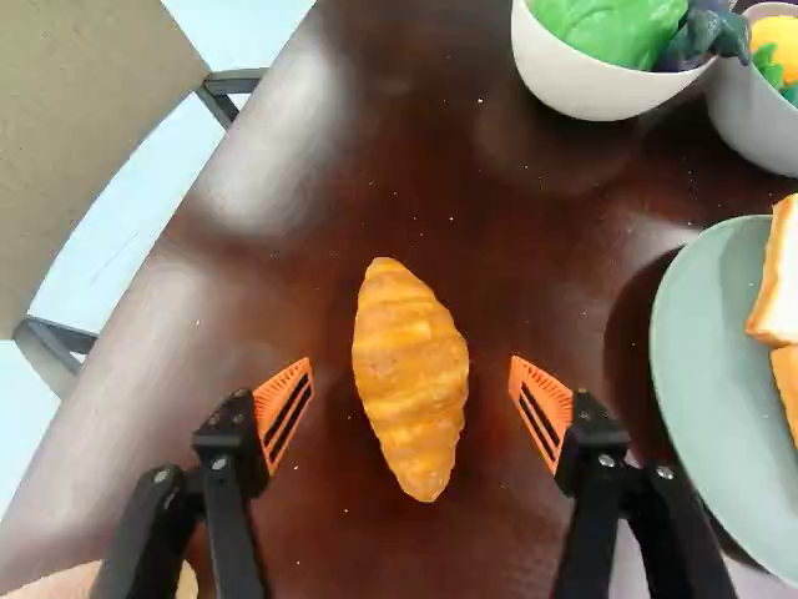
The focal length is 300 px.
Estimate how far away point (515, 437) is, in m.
0.19
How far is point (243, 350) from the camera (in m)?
0.20
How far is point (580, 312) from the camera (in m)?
0.21
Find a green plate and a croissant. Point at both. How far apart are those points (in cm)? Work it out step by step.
Green plate: pixel (700, 348), depth ≈ 20.0 cm
Croissant: pixel (413, 379), depth ≈ 15.4 cm
Gap across the image ≈ 19.6 cm
Depth gap = 20.0 − 15.4 = 4.6 cm
Straight-line distance = √(gap across the image² + depth gap²) = √(19.6² + 4.6²) = 20.1 cm
